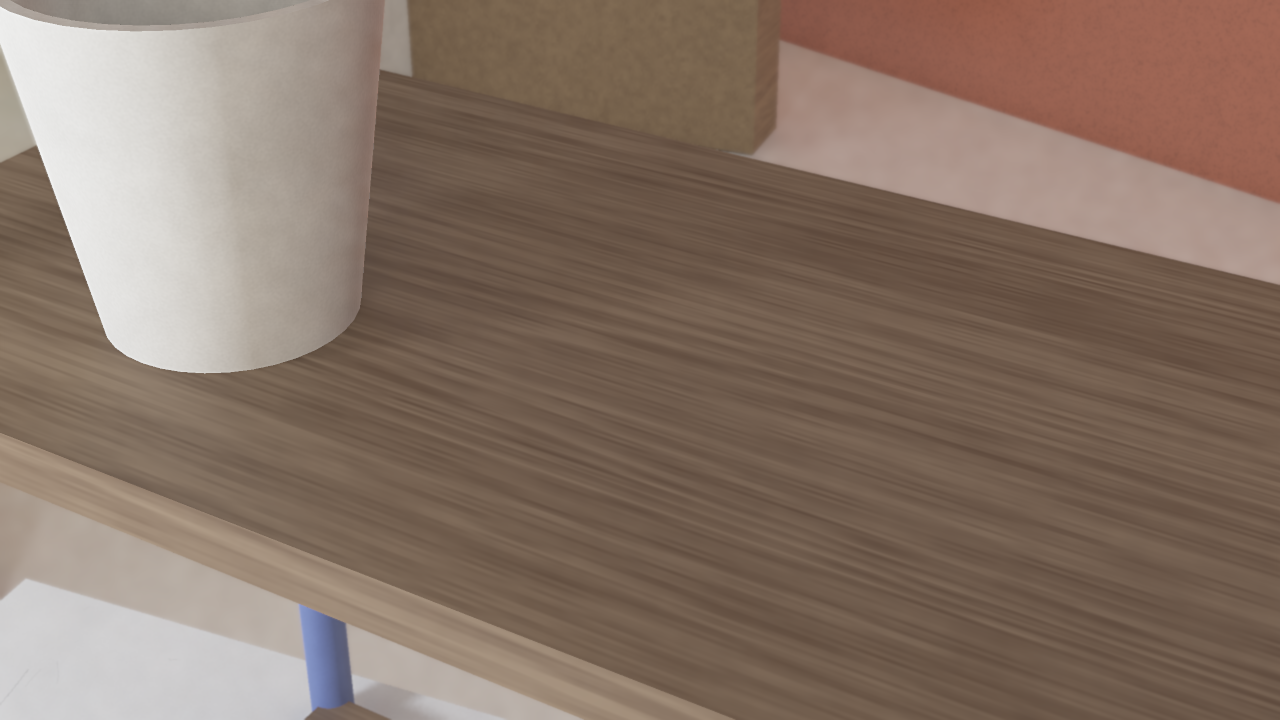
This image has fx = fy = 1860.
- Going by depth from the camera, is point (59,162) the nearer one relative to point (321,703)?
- yes
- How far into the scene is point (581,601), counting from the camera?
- 325 mm
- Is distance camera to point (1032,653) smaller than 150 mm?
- no
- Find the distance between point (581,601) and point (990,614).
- 71 mm
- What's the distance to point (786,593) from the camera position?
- 327 mm
